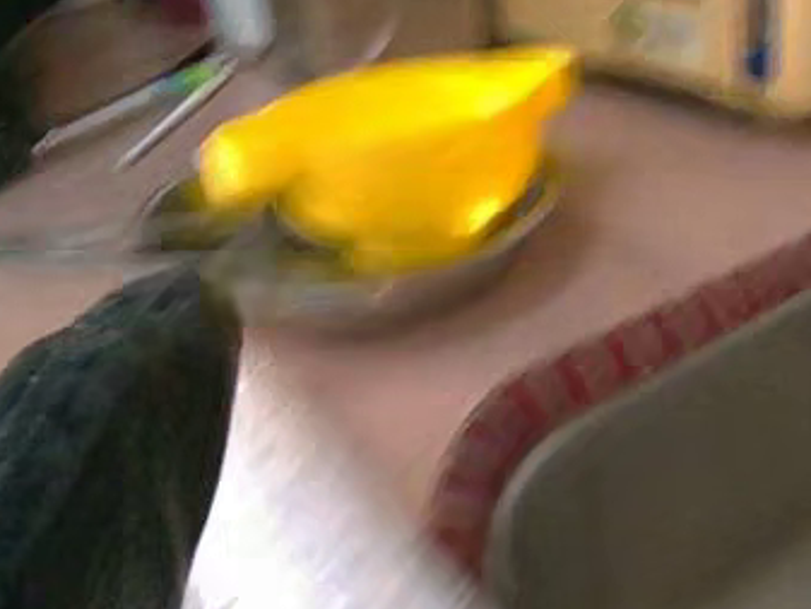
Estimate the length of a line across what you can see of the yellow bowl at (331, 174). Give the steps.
True size ≈ 12.2 cm
Opposite edges: (204, 190), (543, 148)
Size in the image = √((543 - 204)² + (190 - 148)²) = 342 px
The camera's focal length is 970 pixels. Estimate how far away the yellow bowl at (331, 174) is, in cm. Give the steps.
Distance from the camera = focal length × true size / size in the image = 970 × 12.2 / 342 = 34.6 cm
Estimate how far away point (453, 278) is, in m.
0.323
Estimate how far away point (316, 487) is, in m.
0.210
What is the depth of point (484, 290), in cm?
34.7
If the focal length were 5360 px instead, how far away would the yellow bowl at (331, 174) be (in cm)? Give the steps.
Distance from the camera = focal length × true size / size in the image = 5360 × 12.2 / 342 = 191.2 cm
